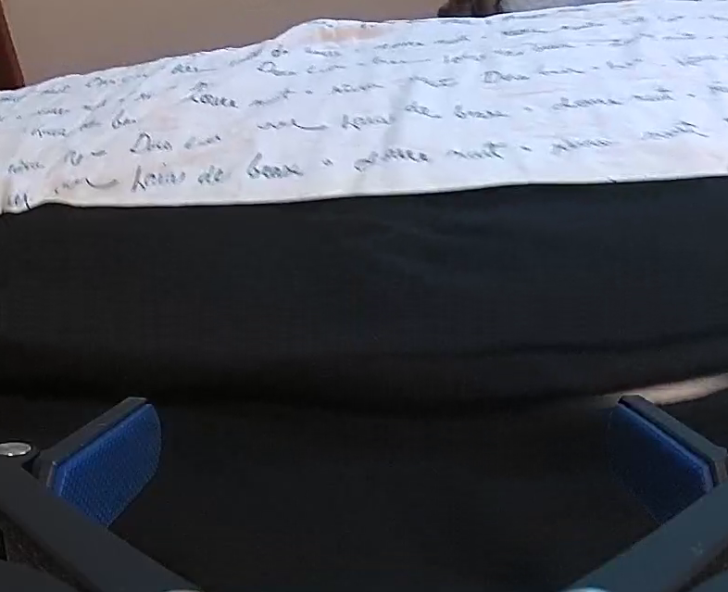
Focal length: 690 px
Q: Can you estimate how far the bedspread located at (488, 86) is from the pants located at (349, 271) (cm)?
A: roughly 24.0 centimeters
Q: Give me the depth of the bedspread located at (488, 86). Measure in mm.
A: Approximately 491 millimeters.
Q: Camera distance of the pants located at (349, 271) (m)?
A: It's roughly 0.327 meters from the lens.
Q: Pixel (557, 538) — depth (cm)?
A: 20.7 centimeters or so.
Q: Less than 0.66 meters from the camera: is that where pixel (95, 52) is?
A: Nope.
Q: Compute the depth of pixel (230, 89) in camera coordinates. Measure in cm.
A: That's 56.4 centimeters.
